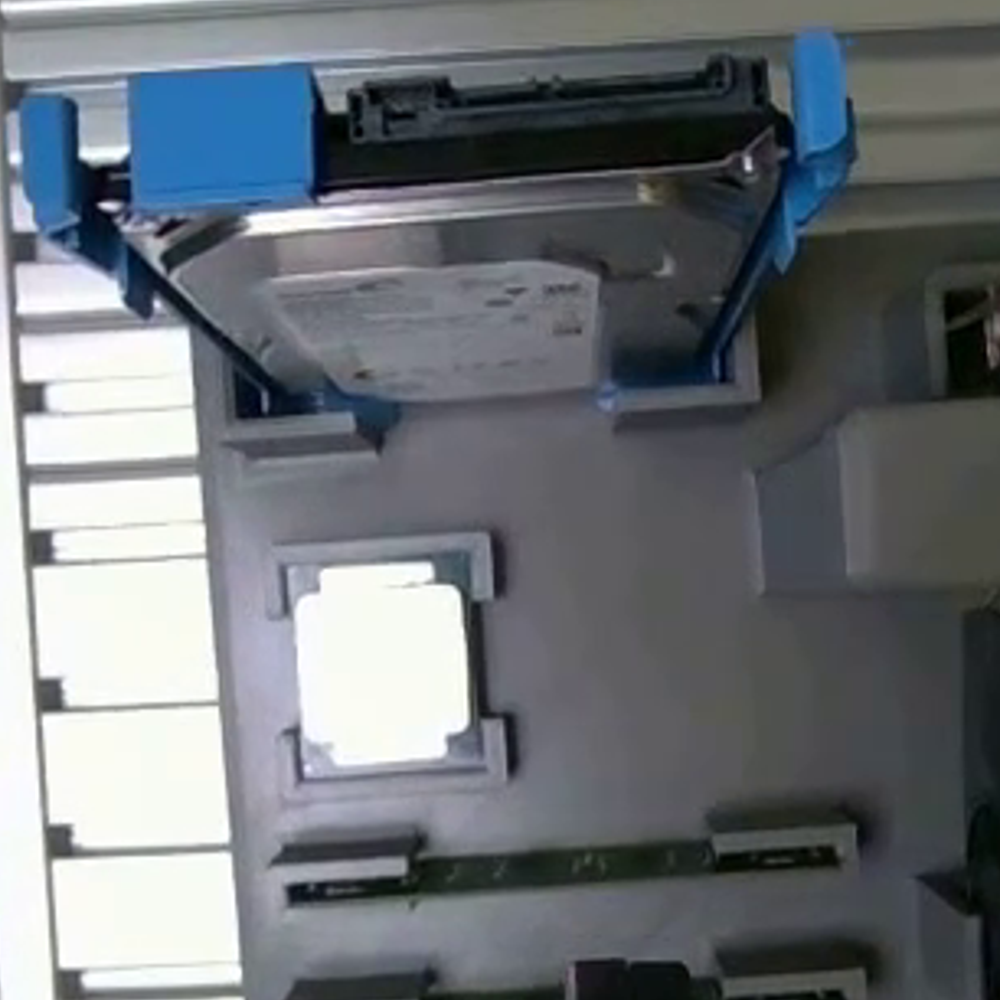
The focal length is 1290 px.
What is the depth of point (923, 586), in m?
0.20
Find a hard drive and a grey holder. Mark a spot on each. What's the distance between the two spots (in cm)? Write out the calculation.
Hard drive: at (468, 328), depth: about 25.1 cm
Grey holder: at (599, 655), depth: about 33.3 cm
Difference in the image plane: about 7.1 cm
Depth difference = 33.3 - 25.1 = 8.2 cm
Total distance = sqrt(difference in the image plane^2 + depth difference^2) = sqrt(7.1^2 + 8.2^2) = 10.8 cm
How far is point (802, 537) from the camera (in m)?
0.26
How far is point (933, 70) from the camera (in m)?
0.34
